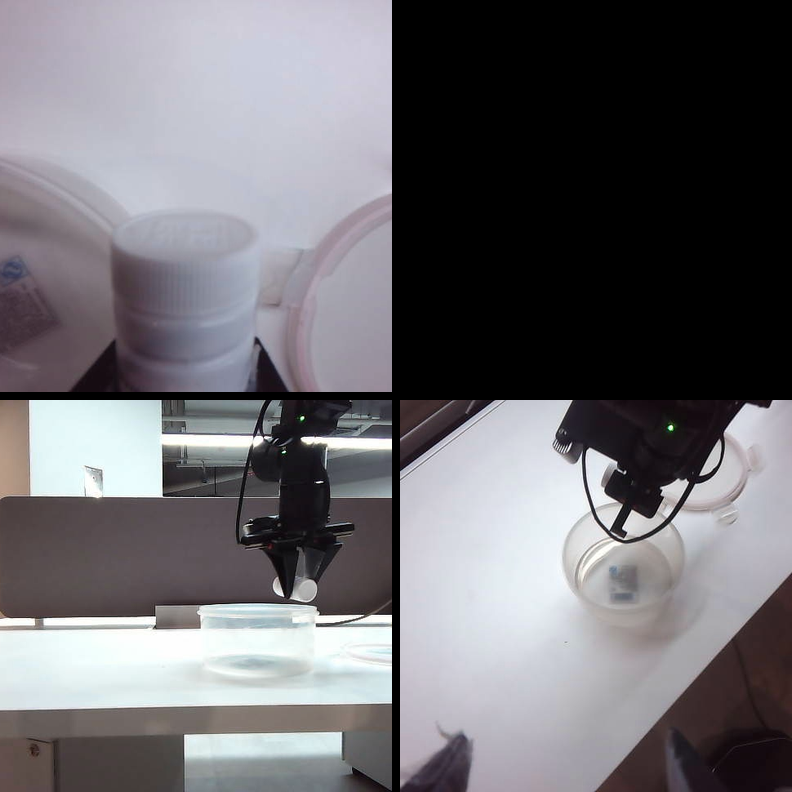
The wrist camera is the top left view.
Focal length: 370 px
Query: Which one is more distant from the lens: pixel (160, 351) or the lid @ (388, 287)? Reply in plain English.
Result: The lid @ (388, 287), it's more distant.
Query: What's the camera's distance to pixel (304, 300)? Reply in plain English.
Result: Roughly 19.3 cm.
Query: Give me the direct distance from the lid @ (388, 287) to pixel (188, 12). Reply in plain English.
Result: Close to 17.8 cm.
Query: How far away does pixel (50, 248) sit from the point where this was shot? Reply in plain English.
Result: I'd say 18.2 cm.
